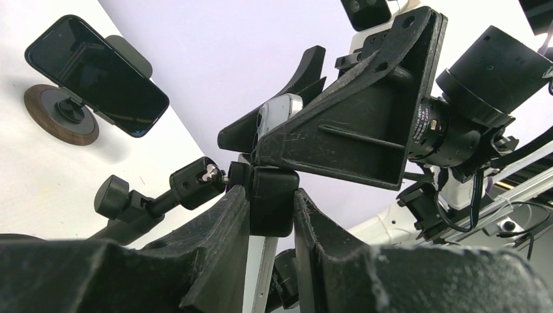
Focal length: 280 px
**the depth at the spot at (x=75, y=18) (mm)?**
310

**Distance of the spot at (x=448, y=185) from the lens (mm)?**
410

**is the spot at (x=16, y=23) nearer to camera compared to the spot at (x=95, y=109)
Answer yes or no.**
No.

